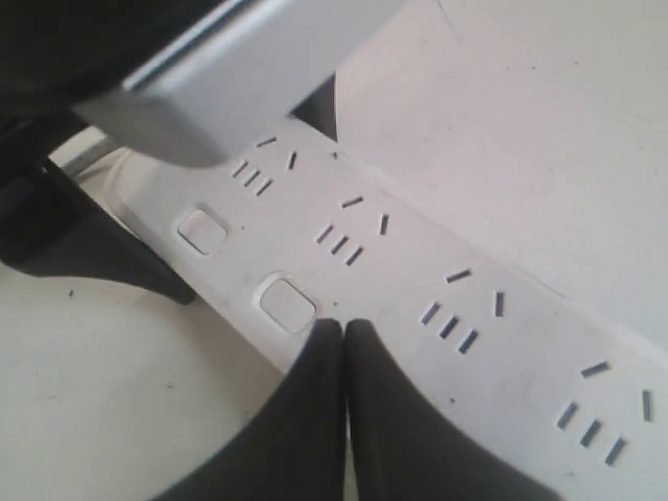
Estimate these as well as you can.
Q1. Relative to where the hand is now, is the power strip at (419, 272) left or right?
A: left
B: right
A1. B

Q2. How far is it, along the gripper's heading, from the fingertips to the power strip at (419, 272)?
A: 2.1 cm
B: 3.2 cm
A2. A

